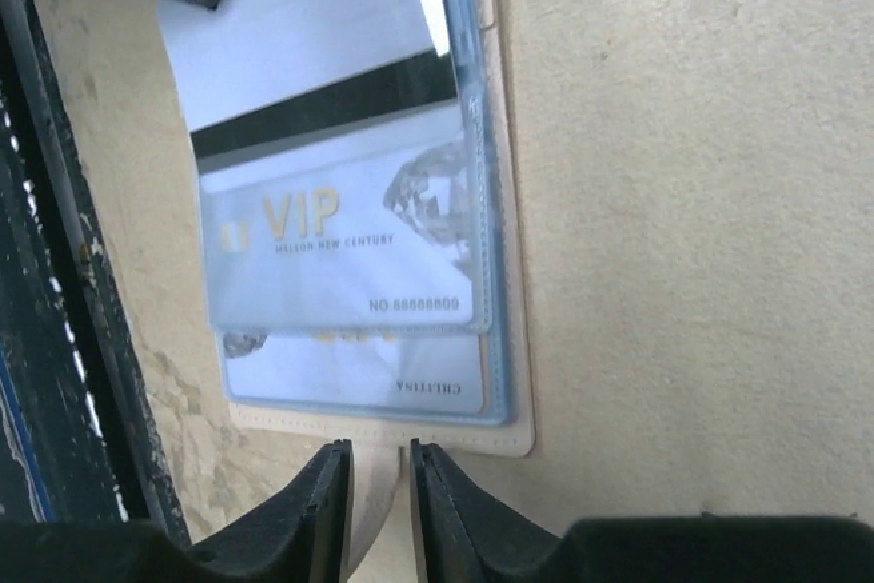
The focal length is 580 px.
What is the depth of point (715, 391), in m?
0.123
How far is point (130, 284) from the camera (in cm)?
21.8
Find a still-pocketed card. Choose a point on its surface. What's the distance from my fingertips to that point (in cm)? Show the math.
Where the fingertips would meet: pixel (382, 430), depth ≈ 14.8 cm
Still-pocketed card: pixel (344, 226), depth ≈ 15.0 cm
Ahead = object depth − fingertip depth = 15.0 − 14.8 = 0.2 cm
Right of the fingertips ≈ -1.0 cm
Down from the fingertips ≈ -5.2 cm
Distance = √(ahead² + right² + down²) = √(0.2² + (-1.0)² + (-5.2)²) = 5.3 cm
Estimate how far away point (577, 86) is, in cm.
12.3
